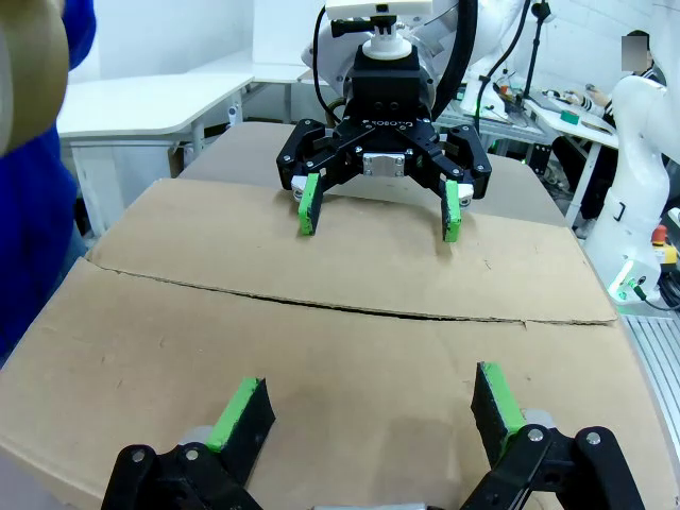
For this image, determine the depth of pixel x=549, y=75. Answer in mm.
Around 2770 mm.
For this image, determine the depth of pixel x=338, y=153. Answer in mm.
Around 290 mm.
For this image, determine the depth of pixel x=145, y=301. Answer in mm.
Around 190 mm.
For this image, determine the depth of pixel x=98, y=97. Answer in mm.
Around 953 mm.
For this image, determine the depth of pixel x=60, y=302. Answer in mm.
Around 180 mm.
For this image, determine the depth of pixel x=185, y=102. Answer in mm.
Around 850 mm.
